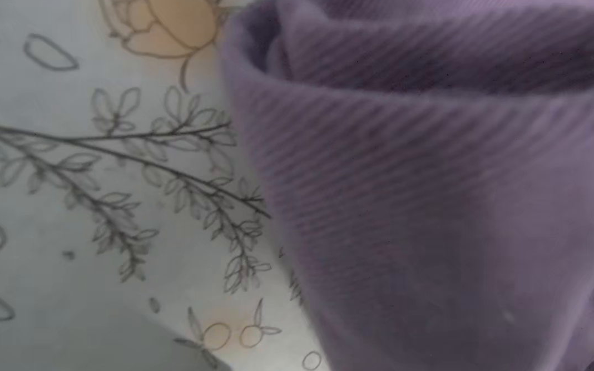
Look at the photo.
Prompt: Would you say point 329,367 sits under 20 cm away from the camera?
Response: yep

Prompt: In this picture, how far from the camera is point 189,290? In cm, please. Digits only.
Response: 8.9

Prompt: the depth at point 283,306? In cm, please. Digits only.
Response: 10.1

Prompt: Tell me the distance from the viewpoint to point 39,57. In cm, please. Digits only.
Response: 6.9

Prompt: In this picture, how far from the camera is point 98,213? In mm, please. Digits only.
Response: 78

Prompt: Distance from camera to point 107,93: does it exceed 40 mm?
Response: yep

